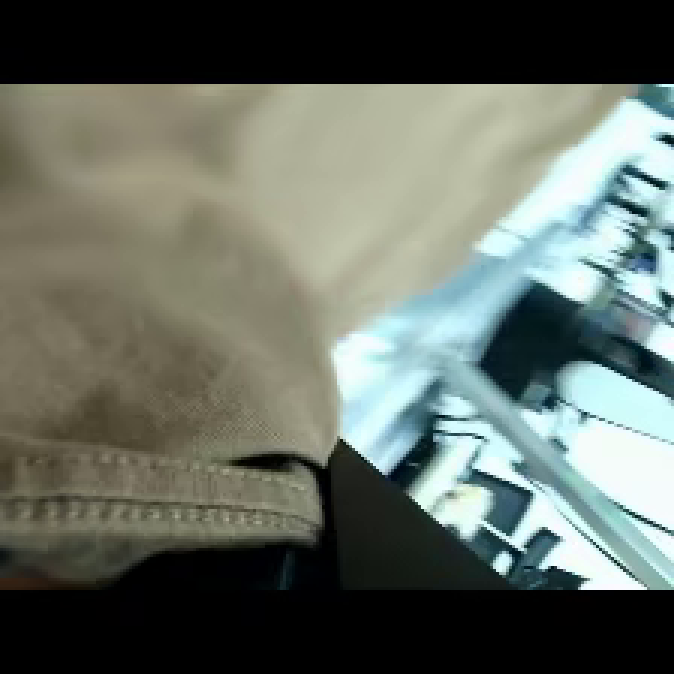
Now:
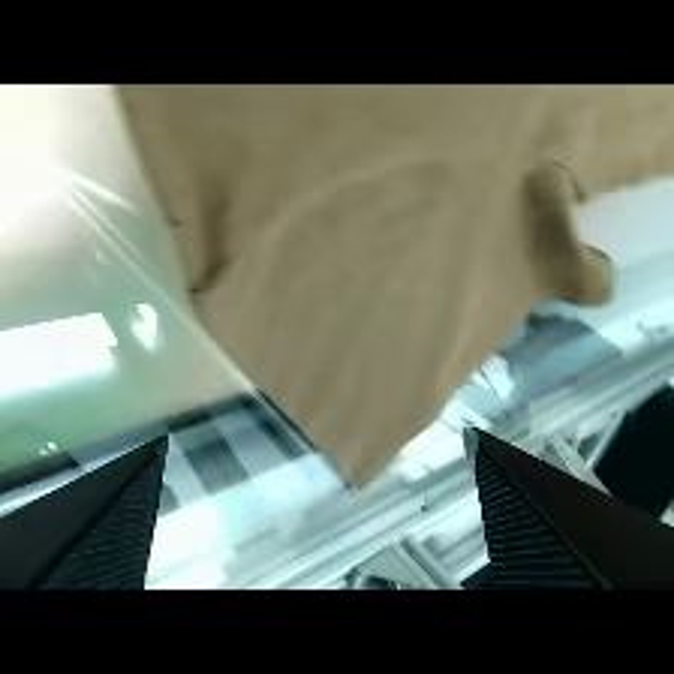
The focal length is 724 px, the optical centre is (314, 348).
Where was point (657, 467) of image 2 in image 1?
[530, 356]
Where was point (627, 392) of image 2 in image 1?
[497, 293]
